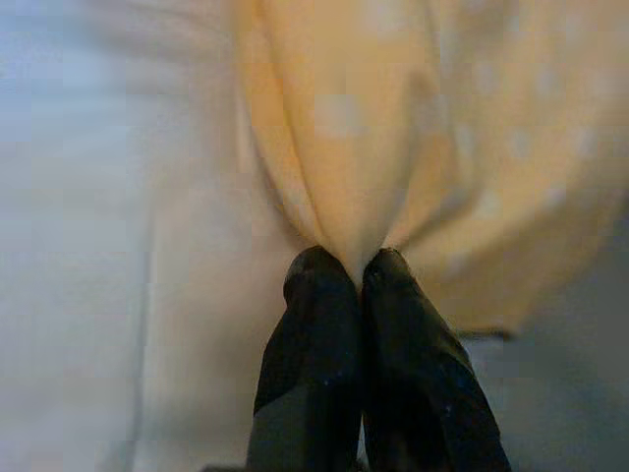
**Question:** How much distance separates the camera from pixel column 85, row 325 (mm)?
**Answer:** 114

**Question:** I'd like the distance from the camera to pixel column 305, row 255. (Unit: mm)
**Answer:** 80

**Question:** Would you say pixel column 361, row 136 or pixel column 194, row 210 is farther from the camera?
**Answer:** pixel column 194, row 210

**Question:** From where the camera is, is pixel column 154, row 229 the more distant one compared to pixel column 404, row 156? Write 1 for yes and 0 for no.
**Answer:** 1

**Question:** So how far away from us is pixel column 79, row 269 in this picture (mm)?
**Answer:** 118

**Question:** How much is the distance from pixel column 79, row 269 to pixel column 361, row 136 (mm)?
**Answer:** 93

